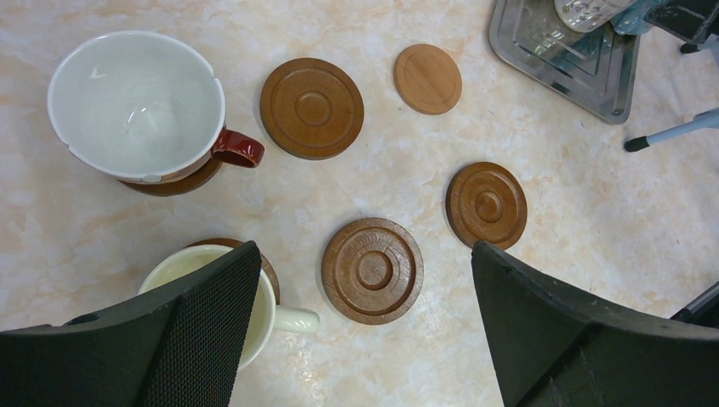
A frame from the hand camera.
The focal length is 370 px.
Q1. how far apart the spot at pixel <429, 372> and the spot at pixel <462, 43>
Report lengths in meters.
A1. roughly 0.402 meters

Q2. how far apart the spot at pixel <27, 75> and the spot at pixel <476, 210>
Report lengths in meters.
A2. roughly 0.455 meters

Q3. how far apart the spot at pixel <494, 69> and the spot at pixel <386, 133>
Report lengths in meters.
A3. roughly 0.190 meters

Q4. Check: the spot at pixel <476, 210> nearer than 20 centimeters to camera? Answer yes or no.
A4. no

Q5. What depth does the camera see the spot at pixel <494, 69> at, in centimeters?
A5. roughly 48.5 centimeters

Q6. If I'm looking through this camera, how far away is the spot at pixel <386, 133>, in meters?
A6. roughly 0.418 meters

